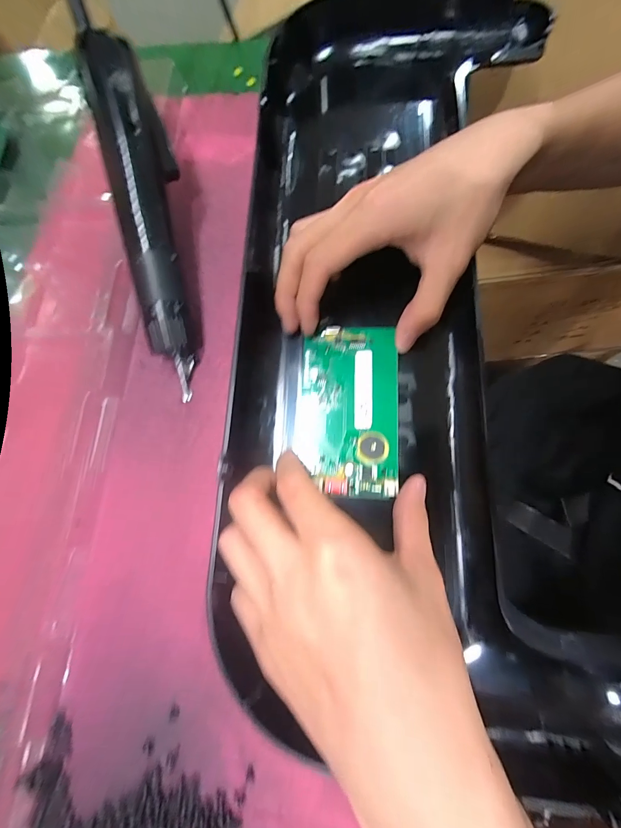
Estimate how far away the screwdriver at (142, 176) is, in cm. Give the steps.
Edge pixels: (87, 16), (184, 402)
Actual size parallel to the image plane ≈ 26.3 cm
Size in the image = sqrt((184 - 87)^2 + (402 - 16)^2) = 398 px
Focal length ≈ 360 px
Distance = focal length * actual size / size in the image = 360 * 26.3 / 398 = 23.8 cm
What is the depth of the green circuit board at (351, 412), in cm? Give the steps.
Edge pixels: (345, 327), (344, 497)
Actual size parallel to the image plane ≈ 10.5 cm
Size in the image = sqrt((345 - 344)^2 + (497 - 327)^2) = 170 px
Distance = focal length * actual size / size in the image = 360 * 10.5 / 170 = 22.2 cm
